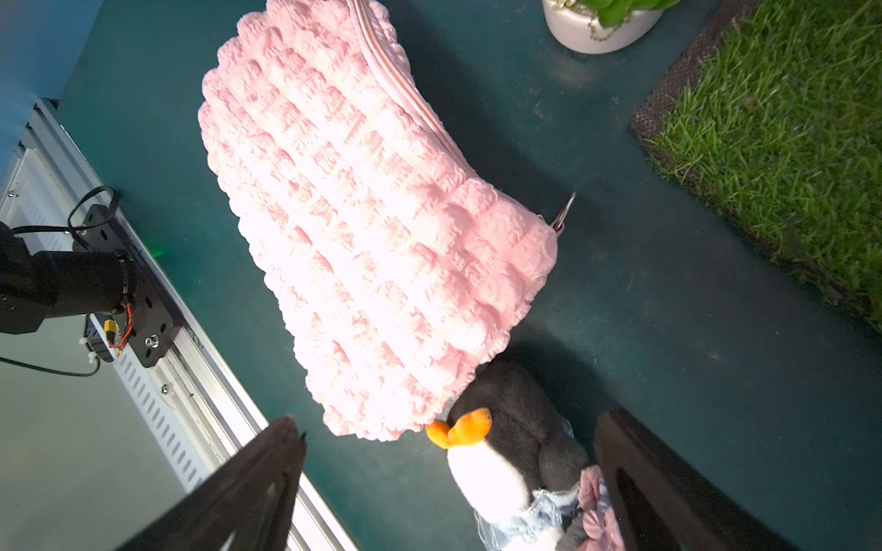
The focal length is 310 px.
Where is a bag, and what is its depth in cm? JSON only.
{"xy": [405, 261], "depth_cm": 17.9}
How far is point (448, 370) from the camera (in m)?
0.167
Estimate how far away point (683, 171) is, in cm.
19.4
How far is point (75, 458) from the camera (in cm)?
39.1
